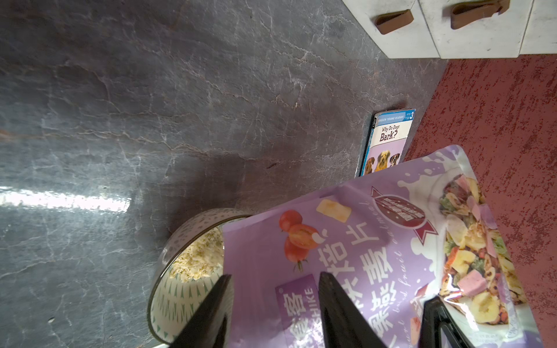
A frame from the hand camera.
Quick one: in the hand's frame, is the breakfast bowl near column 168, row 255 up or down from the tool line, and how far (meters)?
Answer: 0.020m down
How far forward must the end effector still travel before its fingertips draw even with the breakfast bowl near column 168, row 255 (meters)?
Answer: 0.034m
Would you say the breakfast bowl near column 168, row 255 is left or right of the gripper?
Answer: left
